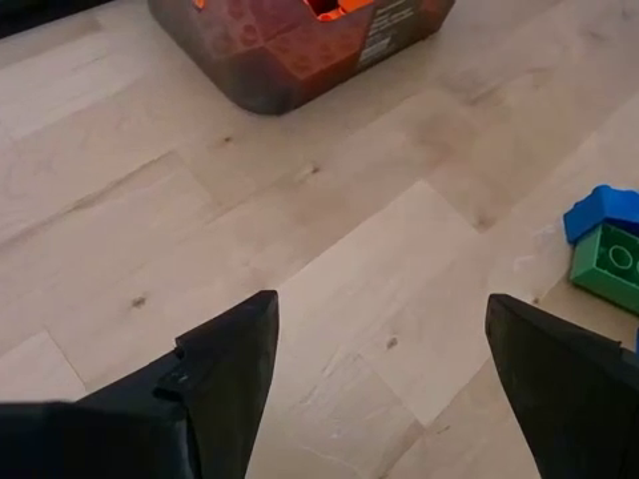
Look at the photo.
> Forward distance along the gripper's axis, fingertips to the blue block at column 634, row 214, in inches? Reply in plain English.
The axial distance from the jaws to the blue block at column 634, row 214 is 5.1 inches.
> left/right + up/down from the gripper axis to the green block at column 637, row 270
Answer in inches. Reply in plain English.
To line the gripper up with the green block at column 637, row 270 in its own frame, it should move 5.8 inches to the right and 1.4 inches down.
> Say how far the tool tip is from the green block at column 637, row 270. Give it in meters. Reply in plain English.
Straight-line range from the fingertips to the green block at column 637, row 270: 0.191 meters.
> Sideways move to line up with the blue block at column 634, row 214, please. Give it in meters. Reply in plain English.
Measured sideways from the fingers, the position of the blue block at column 634, row 214 is 0.148 meters to the right.
